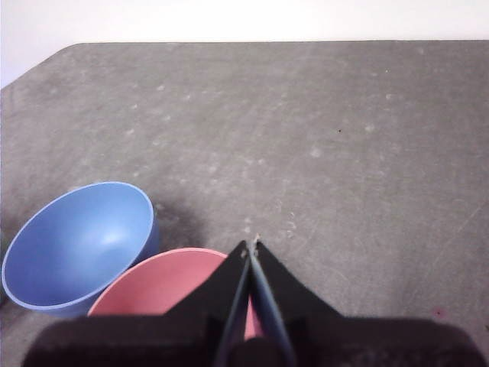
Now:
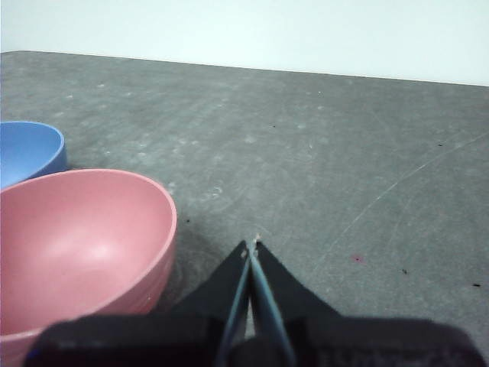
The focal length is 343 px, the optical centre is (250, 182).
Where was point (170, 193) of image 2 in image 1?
[246, 231]
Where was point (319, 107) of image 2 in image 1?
[388, 96]
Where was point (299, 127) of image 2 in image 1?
[367, 129]
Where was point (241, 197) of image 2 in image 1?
[316, 234]
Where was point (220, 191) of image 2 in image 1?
[294, 227]
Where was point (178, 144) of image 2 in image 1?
[245, 165]
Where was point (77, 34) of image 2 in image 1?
[126, 23]
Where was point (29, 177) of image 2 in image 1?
[135, 260]
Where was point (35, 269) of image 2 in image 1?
hidden
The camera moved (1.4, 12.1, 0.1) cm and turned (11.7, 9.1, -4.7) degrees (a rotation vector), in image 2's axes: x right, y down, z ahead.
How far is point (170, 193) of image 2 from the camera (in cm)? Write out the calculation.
Match in image 1: (246, 231)
Lens distortion: small
Without the rotation = (246, 231) rotated by (-11.7, -9.1, 4.7) degrees = (182, 304)
Disparity in y = 304 - 193 = 111 px
Pixels from centre = 304 - 182 = 122 px
Depth = (focal length × move down - pixels from centre × move ahead) / disparity = (343 × 12.1 - 122 × 0.1) / 111 = (4150.3 - 12.2) / 111 = 4138.1 / 111 = 37.3 cm
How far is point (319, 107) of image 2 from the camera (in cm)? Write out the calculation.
Match in image 1: (388, 96)
Lens distortion: small
Without the rotation = (388, 96) rotated by (-11.7, -9.1, 4.7) degrees = (329, 179)
Disparity in y = 179 - 107 = 72 px
Pixels from centre = 179 - 182 = -3 px
Depth = (focal length × move down - pixels from centre × move ahead) / disparity = (343 × 12.1 - (-3) × 0.1) / 72 = (4150.3 - (-0.3)) / 72 = 4150.6 / 72 = 57.6 cm
